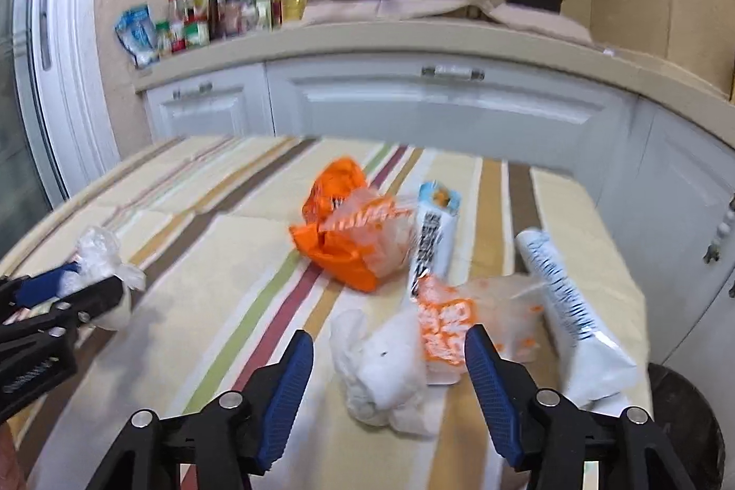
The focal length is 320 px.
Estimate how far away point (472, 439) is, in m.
0.129
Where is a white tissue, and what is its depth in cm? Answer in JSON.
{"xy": [379, 368], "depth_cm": 12.1}
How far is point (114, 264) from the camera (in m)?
0.147
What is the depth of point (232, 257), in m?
0.232
